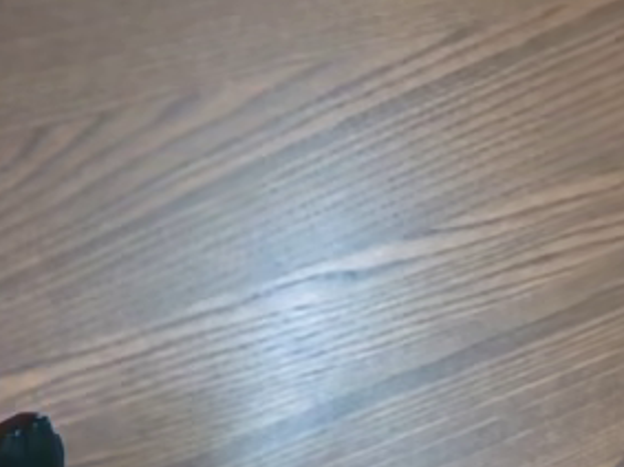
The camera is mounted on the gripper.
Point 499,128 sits 444 mm from the camera.
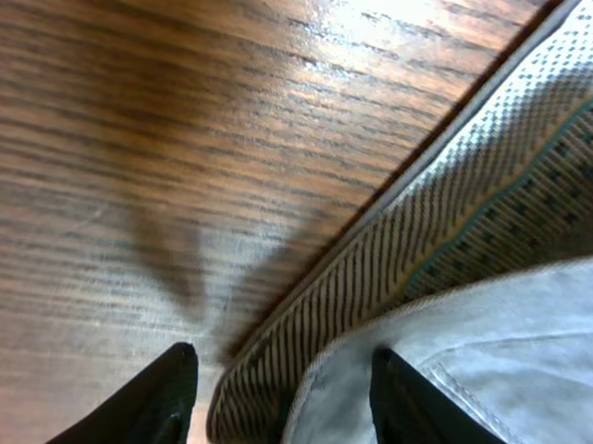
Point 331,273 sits 100 mm from the camera.
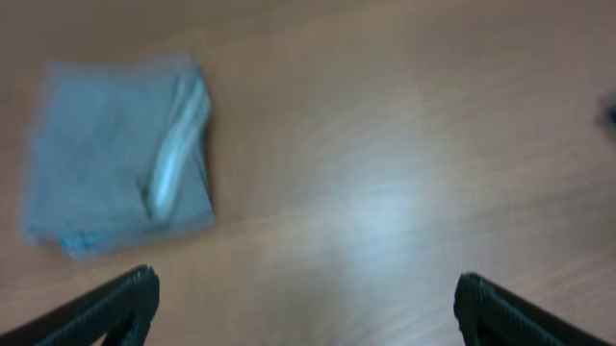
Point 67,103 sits 442 mm from the camera.
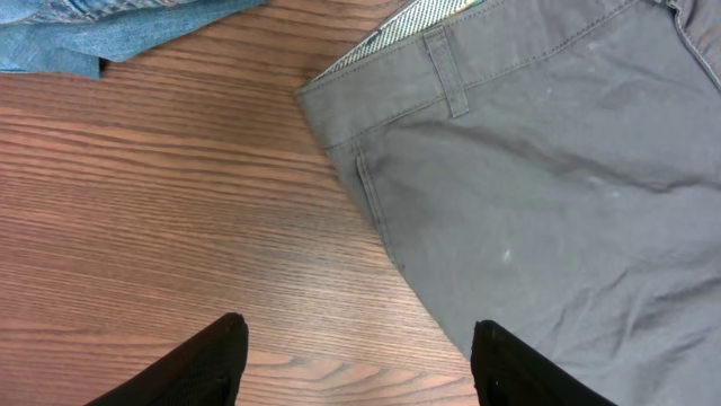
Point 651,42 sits 206 mm from the camera.
